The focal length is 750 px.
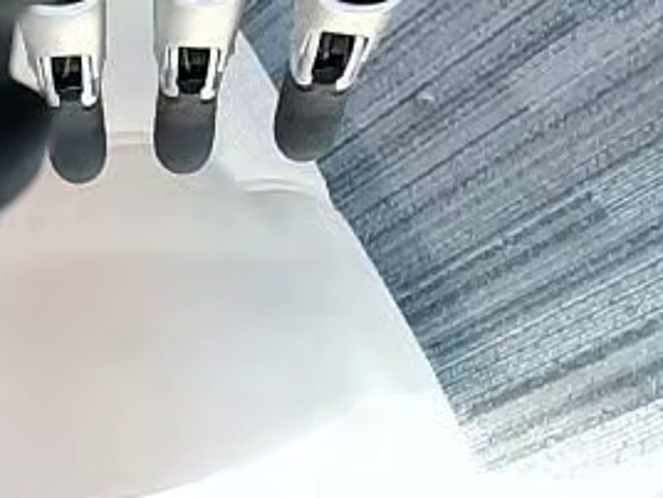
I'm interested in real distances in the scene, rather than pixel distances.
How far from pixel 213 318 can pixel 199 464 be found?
6.7cm

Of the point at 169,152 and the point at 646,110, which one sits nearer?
the point at 169,152

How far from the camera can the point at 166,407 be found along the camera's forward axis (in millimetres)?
295

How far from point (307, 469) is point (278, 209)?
0.181 meters

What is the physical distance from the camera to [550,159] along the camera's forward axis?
608 millimetres

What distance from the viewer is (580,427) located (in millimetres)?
595

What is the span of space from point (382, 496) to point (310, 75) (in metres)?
0.259

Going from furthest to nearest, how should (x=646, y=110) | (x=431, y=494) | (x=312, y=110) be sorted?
(x=646, y=110) → (x=431, y=494) → (x=312, y=110)

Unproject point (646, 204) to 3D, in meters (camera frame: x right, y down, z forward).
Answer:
(0.209, -0.032, 0.586)

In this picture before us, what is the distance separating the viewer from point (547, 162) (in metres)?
0.609

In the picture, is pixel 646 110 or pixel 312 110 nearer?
pixel 312 110

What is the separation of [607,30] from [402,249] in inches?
8.40

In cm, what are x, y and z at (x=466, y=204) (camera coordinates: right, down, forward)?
(10.1, -3.5, 63.0)

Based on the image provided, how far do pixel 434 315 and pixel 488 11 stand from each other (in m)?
0.243

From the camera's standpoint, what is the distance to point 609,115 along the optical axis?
59.6cm

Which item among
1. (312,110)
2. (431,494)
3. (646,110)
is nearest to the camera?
(312,110)

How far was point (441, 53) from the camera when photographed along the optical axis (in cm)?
64.3

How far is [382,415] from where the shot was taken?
1.391 feet

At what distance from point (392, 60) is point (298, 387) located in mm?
380

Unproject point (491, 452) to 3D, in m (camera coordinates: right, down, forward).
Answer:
(0.114, 0.151, 0.613)

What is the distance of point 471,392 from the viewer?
0.621m

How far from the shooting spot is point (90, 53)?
13.4 centimetres
